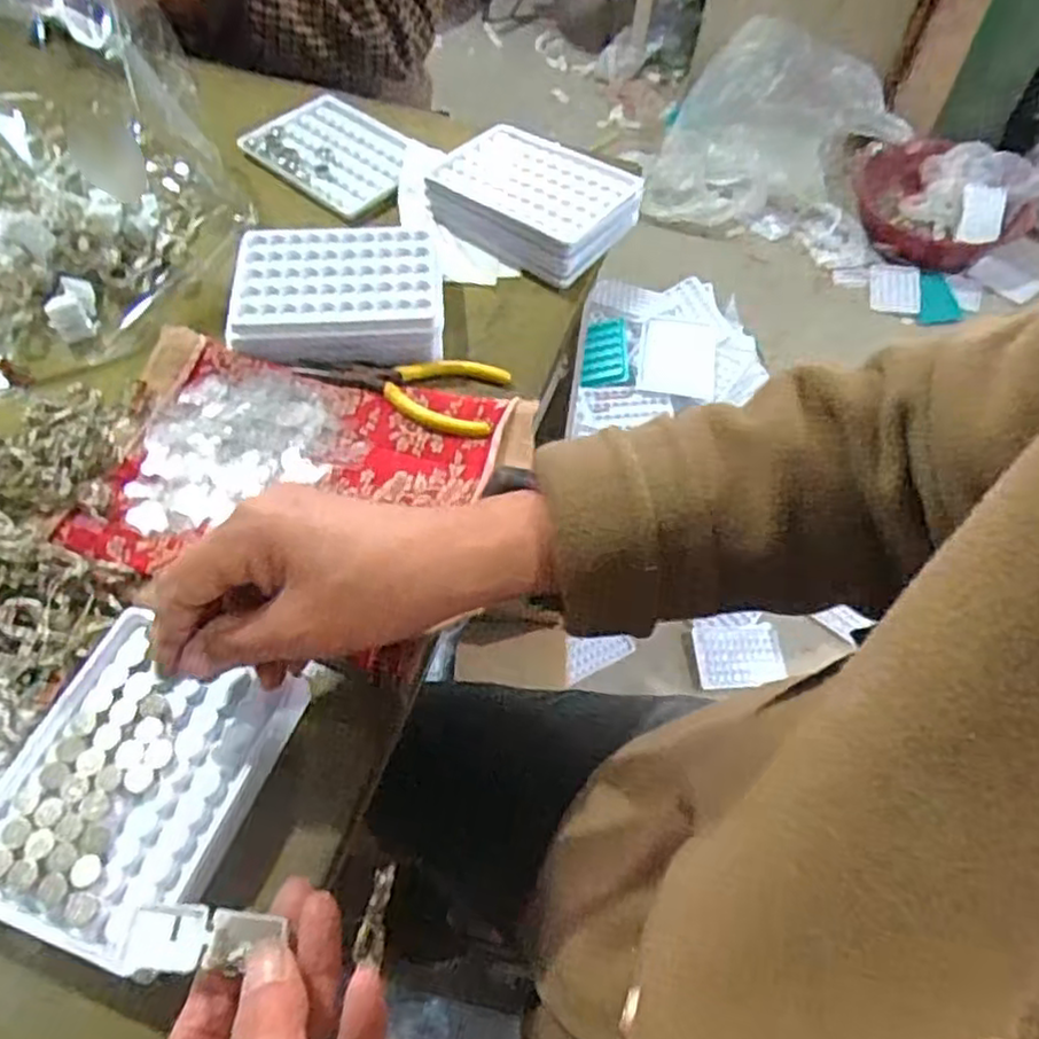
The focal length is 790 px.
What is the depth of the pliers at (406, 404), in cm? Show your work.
Opposite edges: (293, 366), (510, 384)
True size across the line of sight ≈ 13.0 cm
Size in pixels = √((510 - 293)² + (384 - 366)²) = 218 px
Depth = focal length × true size / size in pixels = 790 × 13.0 / 218 = 47.1 cm
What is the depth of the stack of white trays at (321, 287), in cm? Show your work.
Opposite edges: (229, 295), (443, 295)
True size across the line of sight ≈ 13.4 cm
Size in pixels = 443 - 229 = 214 px
Depth = focal length × true size / size in pixels = 790 × 13.4 / 214 = 49.5 cm
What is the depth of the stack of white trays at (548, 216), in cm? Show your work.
Opposite edges: (436, 165), (620, 240)
True size across the line of sight ≈ 14.0 cm
Size in pixels = √((620 - 436)² + (240 - 165)²) = 199 px
Depth = focal length × true size / size in pixels = 790 × 14.0 / 199 = 55.6 cm
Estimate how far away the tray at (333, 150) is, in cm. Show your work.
Opposite edges: (271, 120), (395, 197)
True size across the line of sight ≈ 11.2 cm
Size in pixels = √((395 - 271)² + (197 - 120)²) = 146 px
Depth = focal length × true size / size in pixels = 790 × 11.2 / 146 = 60.6 cm
